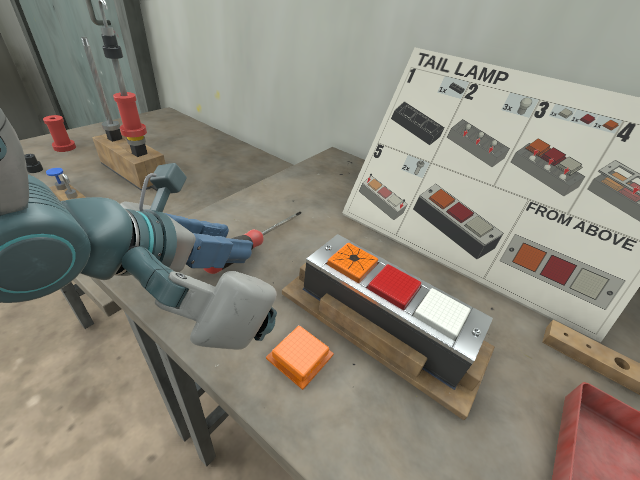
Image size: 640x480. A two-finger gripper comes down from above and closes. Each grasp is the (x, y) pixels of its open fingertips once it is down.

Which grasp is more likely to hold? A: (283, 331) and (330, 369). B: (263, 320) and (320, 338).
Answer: A

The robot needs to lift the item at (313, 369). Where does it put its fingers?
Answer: [[278, 336], [325, 374]]

